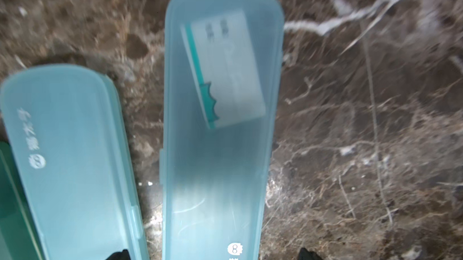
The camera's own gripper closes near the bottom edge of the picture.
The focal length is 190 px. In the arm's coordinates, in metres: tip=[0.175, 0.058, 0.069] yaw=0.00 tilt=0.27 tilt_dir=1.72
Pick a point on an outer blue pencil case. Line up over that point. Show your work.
Outer blue pencil case: pixel (219, 166)
Spot straight below the gripper: (215, 203)
Error right in the image ≈ 0.002 m
Error up in the image ≈ 0.027 m
Image right, in the arm's axes = (cos(yaw), sin(yaw)) = (cos(0.00), sin(0.00)) = (1.000, 0.000)
Image up, in the arm's axes = (-sin(yaw), cos(yaw)) = (0.000, 1.000)
Move = error right * image right + error up * image up = 0.002 * (1.000, 0.000) + 0.027 * (0.000, 1.000) = (0.002, 0.027) m
Goal = tip + move = (0.175, 0.058) + (0.002, 0.027) = (0.177, 0.085) m
Length of the move = sqrt(0.002^2 + 0.027^2) = 0.027 m
Lined up already (within 0.02 m)? 0.027 >= 0.02, so no
